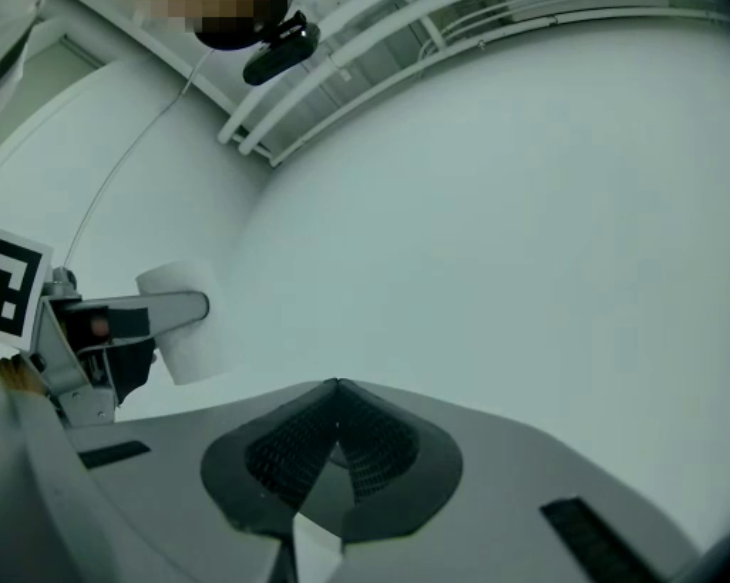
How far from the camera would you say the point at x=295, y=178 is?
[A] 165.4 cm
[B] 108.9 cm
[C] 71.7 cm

B

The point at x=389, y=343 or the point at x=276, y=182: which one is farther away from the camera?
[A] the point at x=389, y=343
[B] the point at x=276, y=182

B

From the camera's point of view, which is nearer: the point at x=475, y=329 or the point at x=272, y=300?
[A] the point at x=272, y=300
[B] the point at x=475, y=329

B

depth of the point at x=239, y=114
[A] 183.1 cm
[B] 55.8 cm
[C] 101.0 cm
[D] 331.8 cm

C

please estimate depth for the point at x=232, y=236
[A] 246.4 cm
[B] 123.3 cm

B

